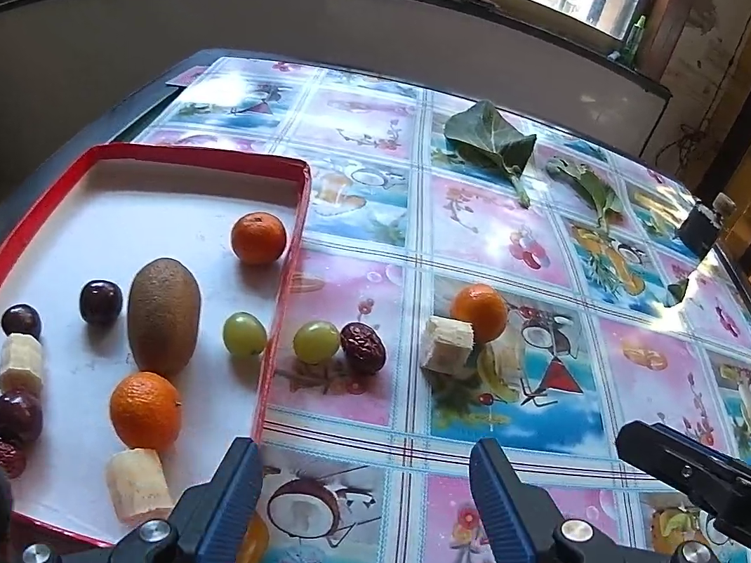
### need width of the green grape at pixel (x=318, y=338)
Roughly is fine. Tell me briefly.
24 mm

### closest to cam between the kiwi and the red-rimmed white tray? Tell me briefly.
Looks like the kiwi.

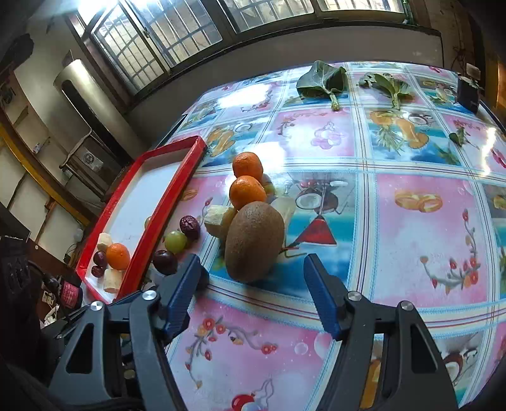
### need width of the kiwi
Roughly is fine. Tell me briefly.
39 mm

### closest to cam between the green grape and the kiwi? Tell me briefly.
Looks like the kiwi.

